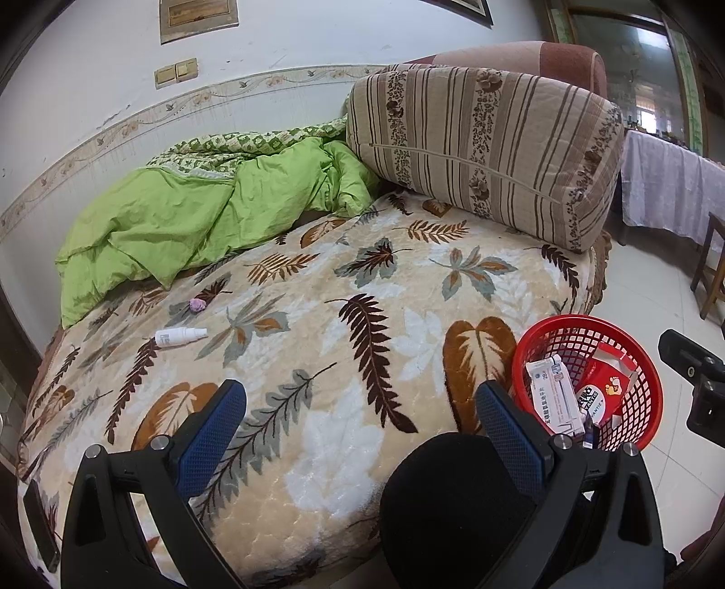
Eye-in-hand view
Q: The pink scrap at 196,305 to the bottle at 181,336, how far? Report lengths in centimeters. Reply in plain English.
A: The direct distance between the pink scrap at 196,305 and the bottle at 181,336 works out to 10.0 cm.
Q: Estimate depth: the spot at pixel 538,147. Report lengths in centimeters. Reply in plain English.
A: In camera coordinates, the spot at pixel 538,147 has a depth of 37.3 cm.
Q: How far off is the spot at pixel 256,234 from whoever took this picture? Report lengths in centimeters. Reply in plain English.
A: Relative to the camera, the spot at pixel 256,234 sits at a depth of 69.8 cm.
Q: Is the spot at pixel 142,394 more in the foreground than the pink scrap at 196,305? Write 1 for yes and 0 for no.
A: 1
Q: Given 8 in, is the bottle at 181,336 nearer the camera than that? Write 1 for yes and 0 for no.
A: 0
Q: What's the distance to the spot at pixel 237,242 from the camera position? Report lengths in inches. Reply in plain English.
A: The spot at pixel 237,242 appears at a camera distance of 27.1 in.
